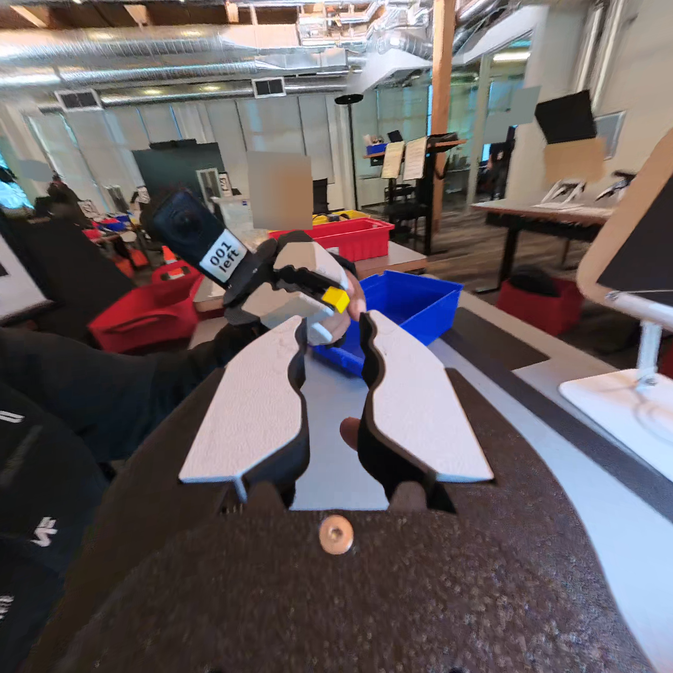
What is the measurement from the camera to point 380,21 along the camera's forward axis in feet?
13.359

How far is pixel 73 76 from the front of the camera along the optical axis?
4188mm

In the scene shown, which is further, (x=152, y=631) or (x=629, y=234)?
(x=629, y=234)

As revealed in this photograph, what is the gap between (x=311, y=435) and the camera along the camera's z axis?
424 mm

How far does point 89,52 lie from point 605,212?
20.577 ft

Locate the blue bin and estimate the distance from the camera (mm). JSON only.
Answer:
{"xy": [408, 302], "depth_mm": 706}

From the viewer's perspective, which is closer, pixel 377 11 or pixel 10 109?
pixel 377 11

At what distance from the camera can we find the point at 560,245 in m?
3.384

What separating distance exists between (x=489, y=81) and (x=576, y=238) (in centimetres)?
495.5

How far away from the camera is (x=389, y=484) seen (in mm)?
73

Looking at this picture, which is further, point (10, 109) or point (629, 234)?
point (10, 109)

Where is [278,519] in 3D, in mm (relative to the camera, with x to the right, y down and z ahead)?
(-11, 33, 52)

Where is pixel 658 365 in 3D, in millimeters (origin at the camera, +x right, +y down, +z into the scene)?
(1671, 148, 1466)

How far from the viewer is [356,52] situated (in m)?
4.983

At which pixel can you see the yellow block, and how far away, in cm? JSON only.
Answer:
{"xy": [336, 299], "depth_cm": 15.9}

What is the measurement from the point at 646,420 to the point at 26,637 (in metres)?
0.689

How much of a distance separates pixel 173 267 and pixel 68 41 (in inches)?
206.71

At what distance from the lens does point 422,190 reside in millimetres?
3310

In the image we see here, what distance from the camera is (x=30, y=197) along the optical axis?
4.769 metres
